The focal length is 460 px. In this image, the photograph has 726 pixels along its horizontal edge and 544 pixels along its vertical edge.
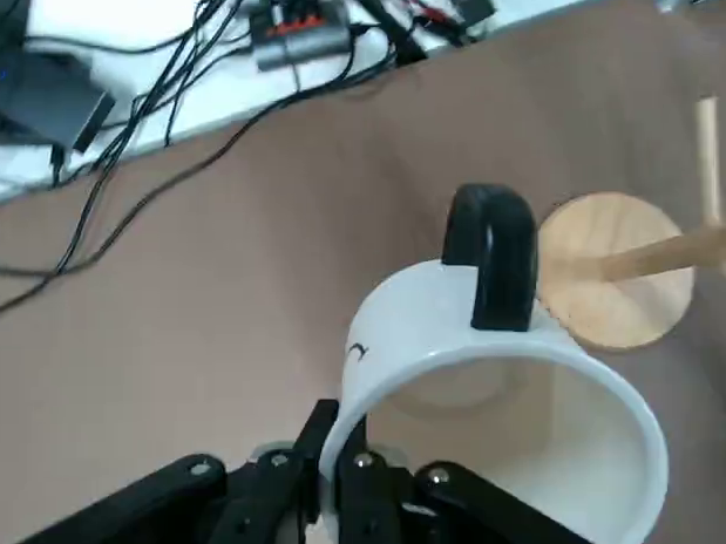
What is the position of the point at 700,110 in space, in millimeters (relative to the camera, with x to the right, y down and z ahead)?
(214, -102, 286)

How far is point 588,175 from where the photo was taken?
1.467 feet

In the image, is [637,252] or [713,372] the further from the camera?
[713,372]

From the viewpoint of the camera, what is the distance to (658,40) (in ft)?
1.529

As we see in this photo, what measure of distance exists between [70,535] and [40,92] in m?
0.465

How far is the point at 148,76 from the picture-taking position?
18.14 inches

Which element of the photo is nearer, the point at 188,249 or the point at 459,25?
the point at 188,249

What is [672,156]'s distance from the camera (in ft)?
1.477

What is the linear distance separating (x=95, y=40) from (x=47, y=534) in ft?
1.716

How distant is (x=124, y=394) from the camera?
415 mm

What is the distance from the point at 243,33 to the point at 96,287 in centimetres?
28.7

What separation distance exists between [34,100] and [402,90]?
0.344 metres

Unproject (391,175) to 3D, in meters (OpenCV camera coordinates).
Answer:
(0.027, -0.094, 0.446)

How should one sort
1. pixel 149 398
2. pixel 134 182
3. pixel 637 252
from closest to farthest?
pixel 637 252 → pixel 149 398 → pixel 134 182

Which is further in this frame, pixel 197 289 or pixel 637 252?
pixel 197 289

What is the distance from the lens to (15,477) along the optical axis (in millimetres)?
404

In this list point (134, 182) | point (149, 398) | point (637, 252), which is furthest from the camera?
point (134, 182)

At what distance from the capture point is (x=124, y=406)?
0.413m

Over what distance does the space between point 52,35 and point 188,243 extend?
263 mm

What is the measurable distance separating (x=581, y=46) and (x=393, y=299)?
0.451 metres

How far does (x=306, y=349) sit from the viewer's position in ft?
1.384

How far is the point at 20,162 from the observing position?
17.58 inches

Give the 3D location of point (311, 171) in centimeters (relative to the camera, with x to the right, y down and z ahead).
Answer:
(-5.0, -9.8, 44.6)
